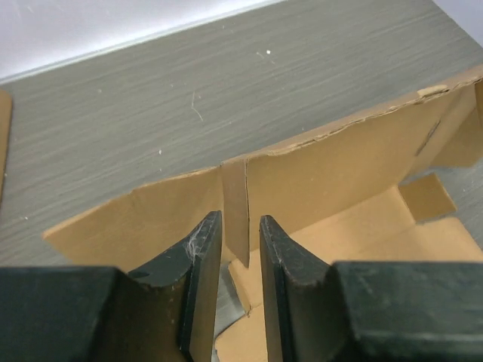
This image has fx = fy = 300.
(1) Does the cardboard @ (x=5, y=99) lie on the left-hand or right-hand side of the gripper?
Solution: left
(2) Estimate the straight-line distance from the gripper tips to the box @ (x=343, y=185). A rough figure will do.
Solution: roughly 8 inches
(3) i need the depth for the cardboard @ (x=5, y=99)
A rough figure will do.
Solution: roughly 16 inches
